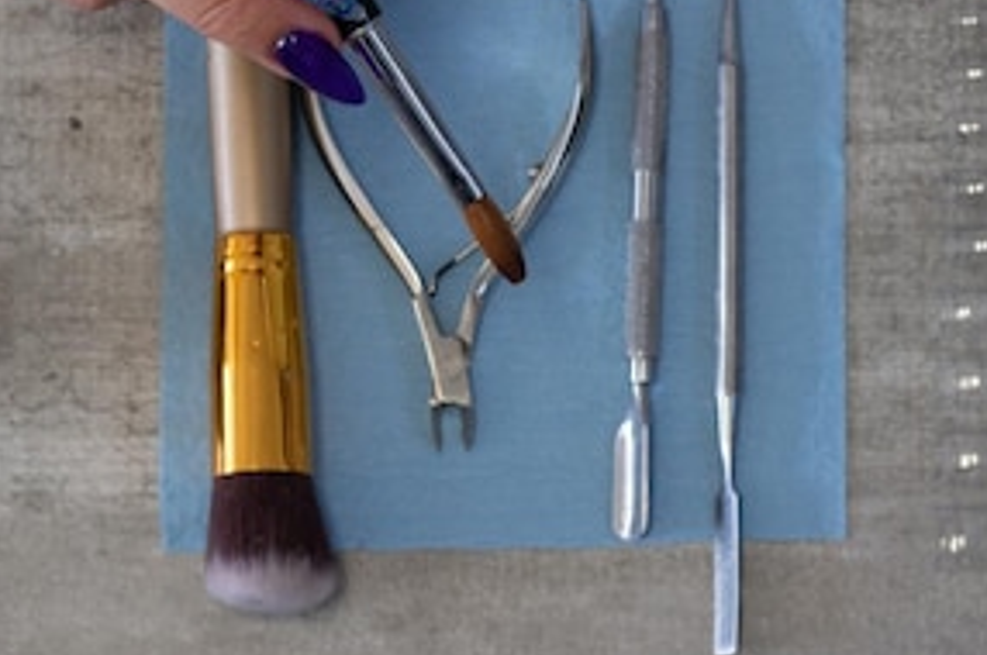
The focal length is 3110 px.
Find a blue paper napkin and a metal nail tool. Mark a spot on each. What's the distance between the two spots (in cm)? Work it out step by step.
Blue paper napkin: at (574, 260), depth: about 68.4 cm
Metal nail tool: at (729, 236), depth: about 68.1 cm
Difference across the image: about 3.4 cm
Depth difference = 68.4 - 68.1 = 0.3 cm
Total distance = sqrt(difference across the image^2 + depth difference^2) = sqrt(3.4^2 + 0.3^2) = 3.4 cm
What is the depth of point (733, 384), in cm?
67.6
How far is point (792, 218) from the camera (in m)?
0.689
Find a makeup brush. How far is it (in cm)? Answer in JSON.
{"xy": [260, 367], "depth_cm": 65.8}
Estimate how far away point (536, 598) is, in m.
0.675
